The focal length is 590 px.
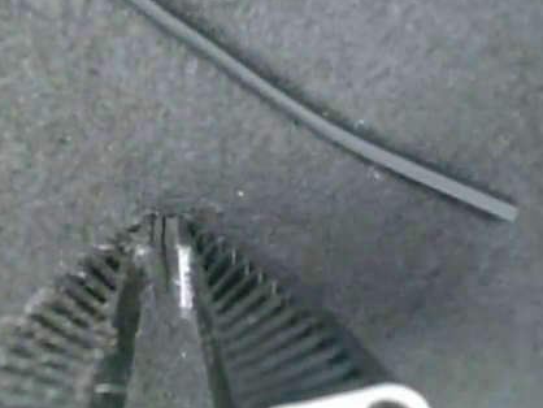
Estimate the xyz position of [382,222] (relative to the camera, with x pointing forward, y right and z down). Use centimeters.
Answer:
(12.4, 2.2, 0.4)

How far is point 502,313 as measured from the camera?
5.28 inches

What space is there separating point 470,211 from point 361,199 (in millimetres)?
22

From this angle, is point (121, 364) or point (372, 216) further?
point (372, 216)

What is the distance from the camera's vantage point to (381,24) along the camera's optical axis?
10.9cm

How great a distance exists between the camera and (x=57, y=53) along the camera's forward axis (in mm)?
106

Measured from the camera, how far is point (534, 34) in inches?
4.41

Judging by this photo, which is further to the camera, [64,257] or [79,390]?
[64,257]

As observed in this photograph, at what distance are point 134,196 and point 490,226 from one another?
0.07 meters

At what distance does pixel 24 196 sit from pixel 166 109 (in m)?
0.04

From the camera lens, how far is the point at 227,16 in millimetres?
106

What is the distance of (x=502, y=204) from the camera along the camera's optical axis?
12.2 centimetres

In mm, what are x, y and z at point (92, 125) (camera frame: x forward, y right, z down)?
(112, -35, -15)

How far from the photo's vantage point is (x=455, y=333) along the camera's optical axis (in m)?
0.14

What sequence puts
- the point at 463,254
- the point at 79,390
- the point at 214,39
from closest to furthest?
the point at 79,390, the point at 214,39, the point at 463,254

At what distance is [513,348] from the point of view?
0.14 meters

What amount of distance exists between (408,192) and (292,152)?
0.03 meters
